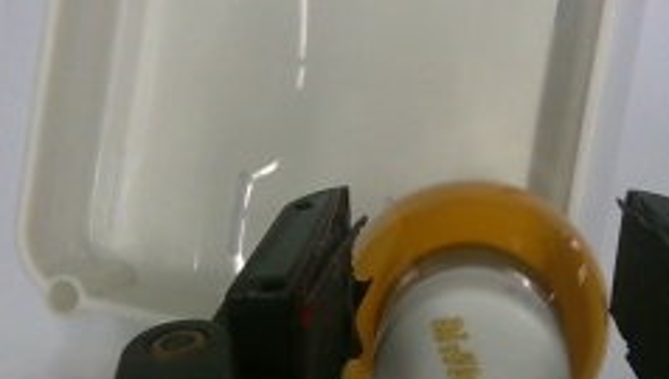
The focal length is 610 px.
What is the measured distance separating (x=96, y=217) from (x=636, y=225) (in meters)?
0.241

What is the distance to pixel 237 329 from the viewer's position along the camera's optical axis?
78 mm

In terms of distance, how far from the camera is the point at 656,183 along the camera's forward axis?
231 mm

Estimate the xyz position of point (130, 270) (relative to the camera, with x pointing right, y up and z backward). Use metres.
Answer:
(-0.086, -0.036, -0.277)

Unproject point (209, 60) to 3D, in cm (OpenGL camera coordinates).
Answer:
(-5.1, 5.4, -27.3)

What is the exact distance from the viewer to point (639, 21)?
23.3 centimetres

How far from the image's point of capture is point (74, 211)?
10.78 inches

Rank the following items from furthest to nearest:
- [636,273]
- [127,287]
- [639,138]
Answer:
[127,287]
[639,138]
[636,273]

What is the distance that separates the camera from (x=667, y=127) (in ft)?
0.754

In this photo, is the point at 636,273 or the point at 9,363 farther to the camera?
the point at 9,363

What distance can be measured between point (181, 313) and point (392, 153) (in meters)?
0.106

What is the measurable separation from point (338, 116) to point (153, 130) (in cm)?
8.1

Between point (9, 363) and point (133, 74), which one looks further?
point (9, 363)

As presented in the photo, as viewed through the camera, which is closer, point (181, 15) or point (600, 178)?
point (600, 178)

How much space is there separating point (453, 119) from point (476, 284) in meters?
0.167

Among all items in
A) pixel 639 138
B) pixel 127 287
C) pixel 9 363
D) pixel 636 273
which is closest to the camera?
pixel 636 273

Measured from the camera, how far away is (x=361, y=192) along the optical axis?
0.258 meters

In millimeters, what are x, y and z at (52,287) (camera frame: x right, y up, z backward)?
(-106, -38, -249)

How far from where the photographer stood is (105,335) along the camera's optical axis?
0.288m

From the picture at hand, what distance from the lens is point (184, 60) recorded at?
0.275 m

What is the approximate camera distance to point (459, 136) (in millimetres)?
248

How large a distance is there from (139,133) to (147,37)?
0.041m

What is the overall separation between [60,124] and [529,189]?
0.187m
